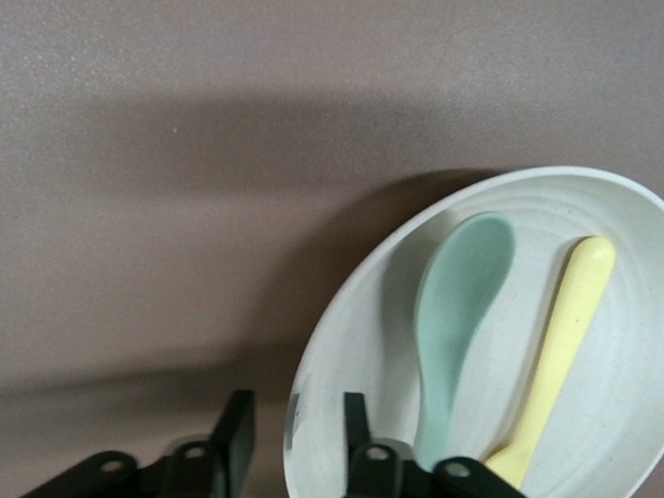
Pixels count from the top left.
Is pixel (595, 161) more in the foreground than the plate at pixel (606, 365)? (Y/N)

Y

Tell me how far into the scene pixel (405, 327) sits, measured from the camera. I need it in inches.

7.5in or so.

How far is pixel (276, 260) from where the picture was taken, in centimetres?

Roughly 16.7cm.

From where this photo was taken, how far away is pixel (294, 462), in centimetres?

I'd estimate 17.1cm.

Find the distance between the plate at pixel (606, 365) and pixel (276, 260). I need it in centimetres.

About 17.9cm, straight-line.

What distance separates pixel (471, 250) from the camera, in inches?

I'd say 6.6in.

